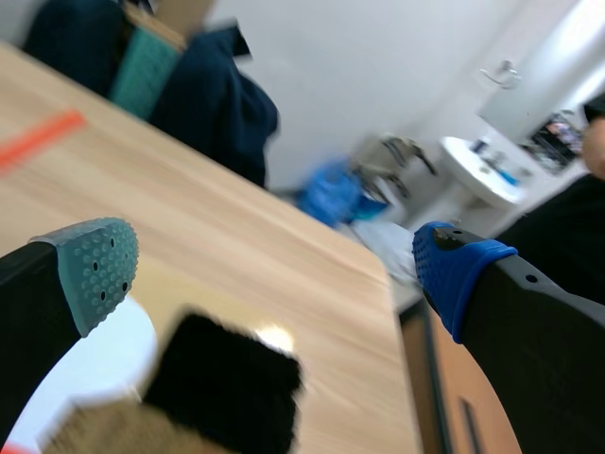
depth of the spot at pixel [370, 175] 221.5 centimetres.
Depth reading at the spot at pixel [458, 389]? 53.6 centimetres.
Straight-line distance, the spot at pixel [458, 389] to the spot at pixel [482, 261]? 53.4 centimetres.
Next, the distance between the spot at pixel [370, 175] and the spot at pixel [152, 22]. 175.4 centimetres.
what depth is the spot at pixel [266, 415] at 22.7 centimetres.
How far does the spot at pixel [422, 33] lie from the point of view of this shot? 164.4 centimetres.
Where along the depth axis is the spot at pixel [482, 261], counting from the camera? 8.9 centimetres.
